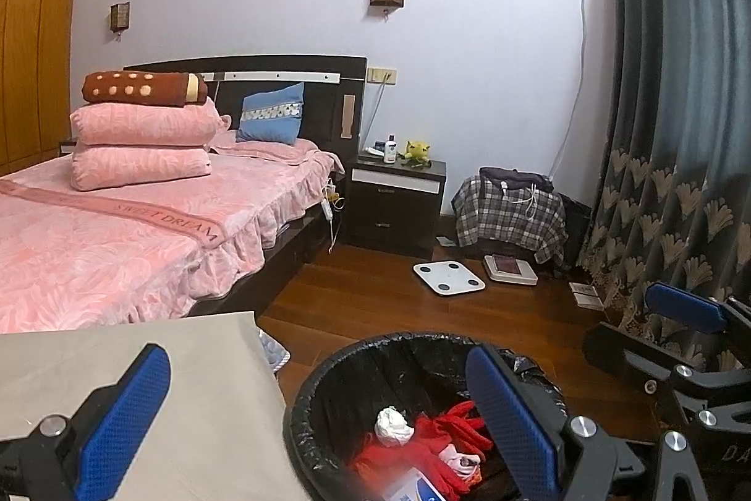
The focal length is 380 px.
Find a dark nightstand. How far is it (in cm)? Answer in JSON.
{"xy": [400, 206], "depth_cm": 192.8}
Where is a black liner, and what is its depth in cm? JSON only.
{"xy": [316, 416], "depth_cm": 41.7}
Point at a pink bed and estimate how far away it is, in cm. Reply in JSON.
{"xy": [100, 231], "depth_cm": 98.6}
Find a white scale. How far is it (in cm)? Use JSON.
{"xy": [449, 277], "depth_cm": 179.6}
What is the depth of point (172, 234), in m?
1.018
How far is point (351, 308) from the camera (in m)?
1.546
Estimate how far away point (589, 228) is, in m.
1.720
